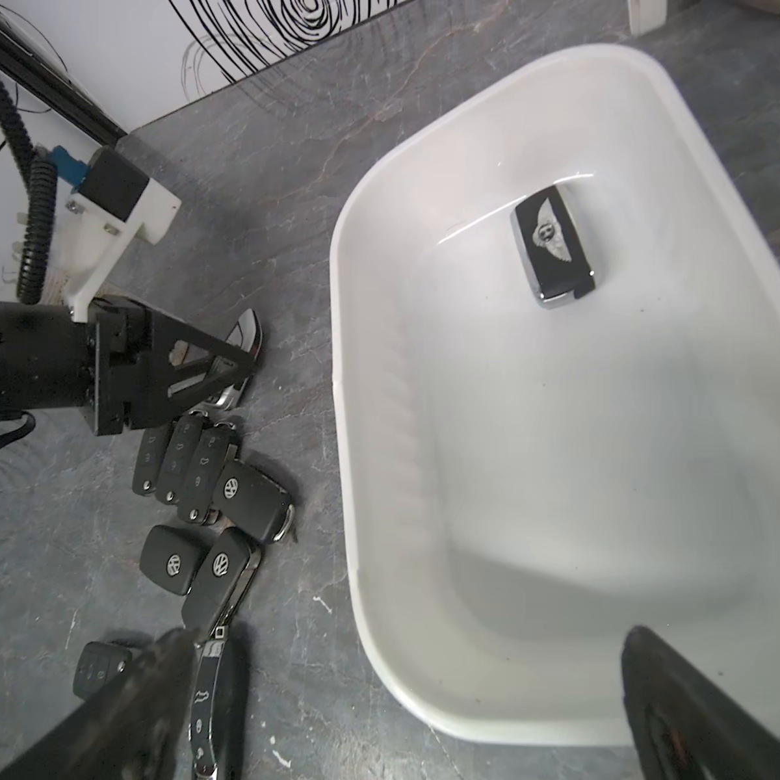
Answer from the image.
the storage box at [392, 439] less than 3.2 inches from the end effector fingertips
no
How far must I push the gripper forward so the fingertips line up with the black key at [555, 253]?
6.3 inches
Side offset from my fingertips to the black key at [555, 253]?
right by 2.8 inches
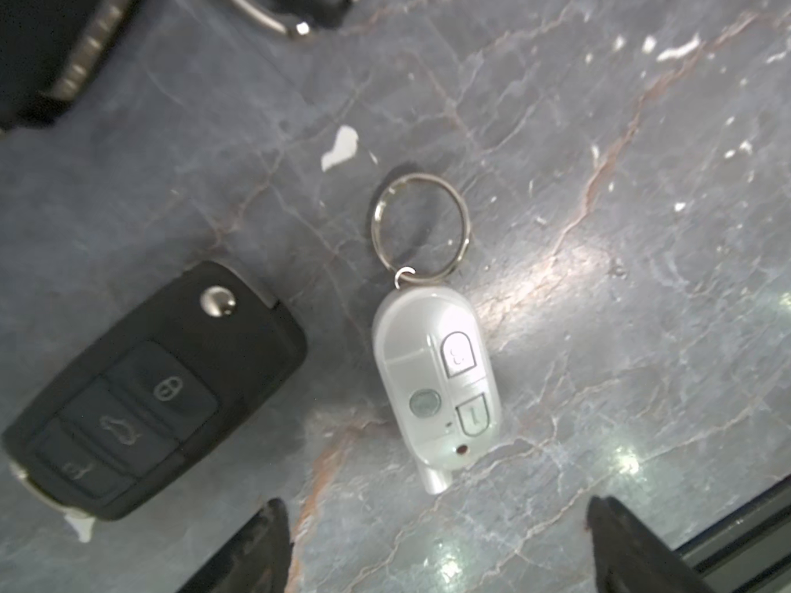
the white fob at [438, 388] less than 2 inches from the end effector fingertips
yes
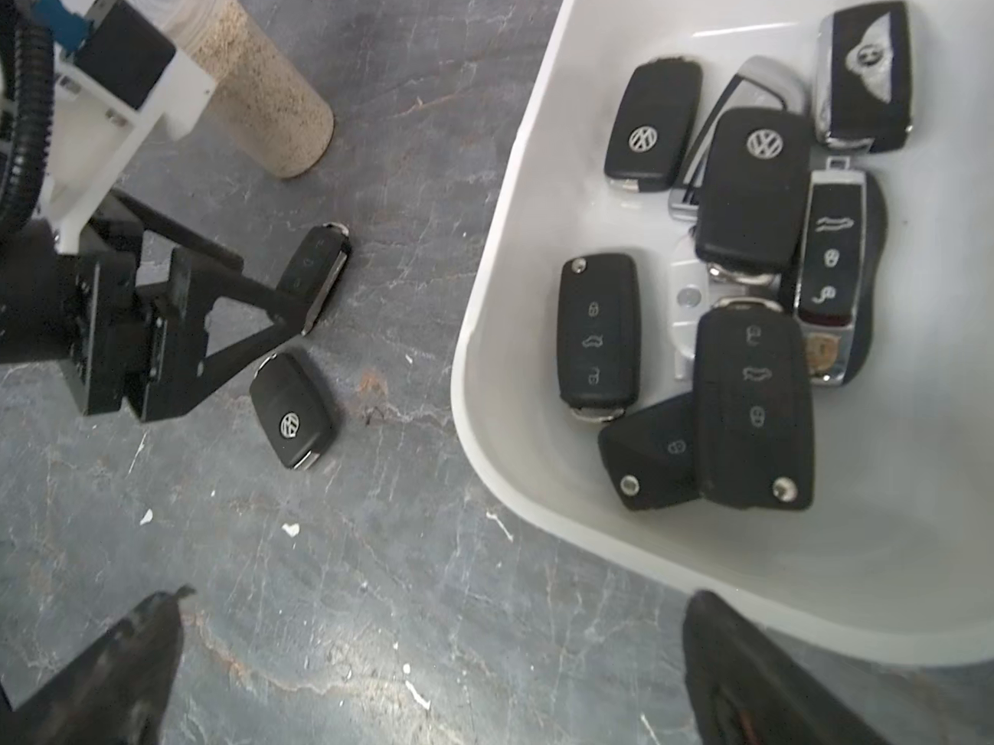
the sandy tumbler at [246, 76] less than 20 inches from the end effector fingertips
yes
